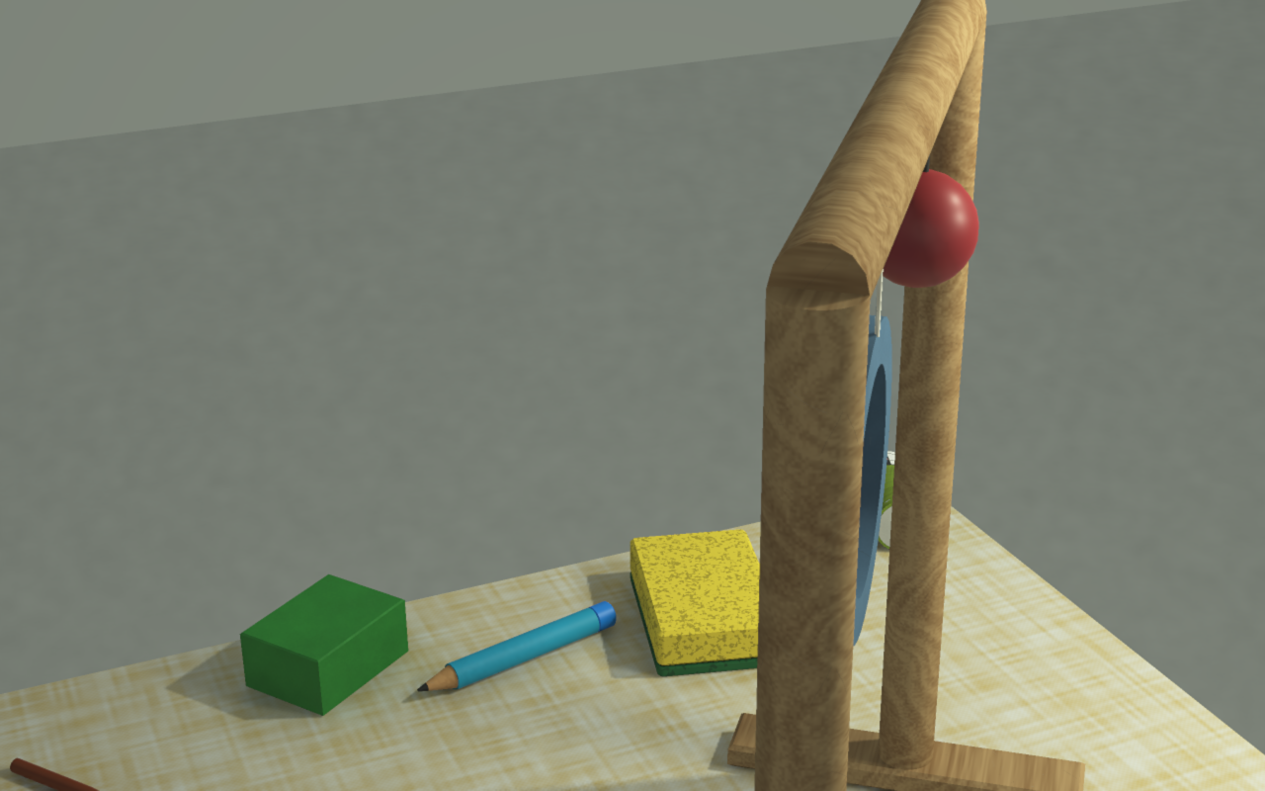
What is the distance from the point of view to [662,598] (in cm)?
94.4

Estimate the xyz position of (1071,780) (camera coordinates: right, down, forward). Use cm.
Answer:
(19.7, 17.2, 82.6)

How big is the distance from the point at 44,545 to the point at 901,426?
245.5 centimetres

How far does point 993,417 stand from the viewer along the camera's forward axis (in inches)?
132.60

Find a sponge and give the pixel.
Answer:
(698,600)

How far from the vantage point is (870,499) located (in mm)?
632

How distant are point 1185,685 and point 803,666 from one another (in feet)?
7.40

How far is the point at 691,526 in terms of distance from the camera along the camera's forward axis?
3010 mm

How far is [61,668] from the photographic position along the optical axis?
264.7 centimetres

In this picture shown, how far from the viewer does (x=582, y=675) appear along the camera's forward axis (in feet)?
3.04

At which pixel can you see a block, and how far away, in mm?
(324, 644), 897 mm

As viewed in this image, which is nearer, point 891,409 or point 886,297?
point 891,409

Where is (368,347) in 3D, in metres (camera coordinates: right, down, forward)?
(-0.528, -0.096, 3.686)

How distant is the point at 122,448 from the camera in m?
3.29

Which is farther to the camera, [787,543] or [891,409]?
[891,409]

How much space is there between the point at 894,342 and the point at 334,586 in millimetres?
2828

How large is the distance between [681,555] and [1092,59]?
4976mm

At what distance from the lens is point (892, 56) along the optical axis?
604 mm
